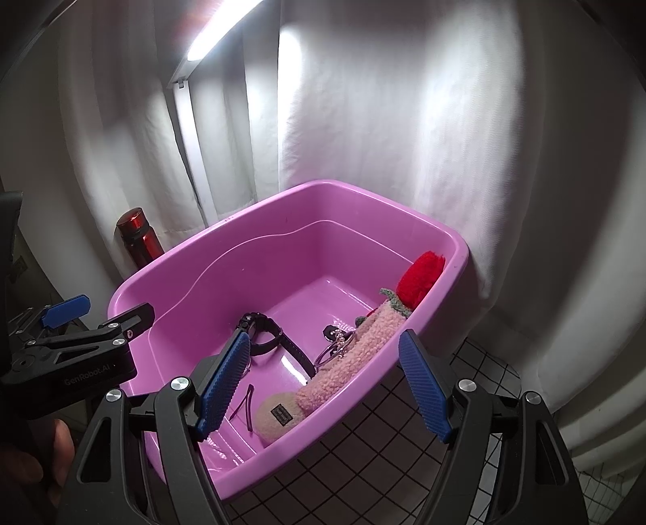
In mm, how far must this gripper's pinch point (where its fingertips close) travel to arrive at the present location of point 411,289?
137

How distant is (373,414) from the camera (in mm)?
293

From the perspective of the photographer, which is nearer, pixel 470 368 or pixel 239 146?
pixel 470 368

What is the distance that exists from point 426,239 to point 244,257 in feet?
0.78

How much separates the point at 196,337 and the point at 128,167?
1.289 feet

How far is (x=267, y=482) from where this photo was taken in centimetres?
22.5

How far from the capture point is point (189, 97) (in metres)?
0.31

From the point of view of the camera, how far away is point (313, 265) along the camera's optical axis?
17.03 inches

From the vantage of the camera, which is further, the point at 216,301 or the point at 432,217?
the point at 216,301

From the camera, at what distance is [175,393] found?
66 millimetres

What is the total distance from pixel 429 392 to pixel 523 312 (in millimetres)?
309

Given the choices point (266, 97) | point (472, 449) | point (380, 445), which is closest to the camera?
point (472, 449)

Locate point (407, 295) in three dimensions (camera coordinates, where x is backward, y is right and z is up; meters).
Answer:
(-0.236, 0.082, -0.020)

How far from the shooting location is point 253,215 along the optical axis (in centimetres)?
31.1

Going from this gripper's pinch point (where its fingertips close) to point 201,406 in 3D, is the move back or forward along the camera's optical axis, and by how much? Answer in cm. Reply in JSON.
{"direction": "back", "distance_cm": 6.3}

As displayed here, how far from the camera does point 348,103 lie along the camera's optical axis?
276 mm

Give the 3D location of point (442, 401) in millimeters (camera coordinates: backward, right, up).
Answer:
(-68, 39, -42)

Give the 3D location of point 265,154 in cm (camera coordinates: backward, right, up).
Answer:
(-44.7, -11.7, 24.2)

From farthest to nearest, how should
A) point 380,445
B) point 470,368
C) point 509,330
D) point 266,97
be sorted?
1. point 266,97
2. point 470,368
3. point 509,330
4. point 380,445

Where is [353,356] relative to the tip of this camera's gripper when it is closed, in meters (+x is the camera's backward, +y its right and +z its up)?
(-0.072, 0.023, -0.032)

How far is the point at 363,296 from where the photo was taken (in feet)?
1.37

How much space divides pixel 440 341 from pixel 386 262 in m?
0.14

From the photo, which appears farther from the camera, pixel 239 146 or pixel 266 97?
pixel 239 146

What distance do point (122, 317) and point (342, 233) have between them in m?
0.32

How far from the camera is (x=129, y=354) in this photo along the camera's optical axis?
8.9 centimetres

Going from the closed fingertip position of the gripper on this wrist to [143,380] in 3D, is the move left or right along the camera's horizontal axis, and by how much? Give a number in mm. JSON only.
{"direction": "left", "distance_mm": 169}

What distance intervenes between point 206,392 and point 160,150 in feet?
1.58
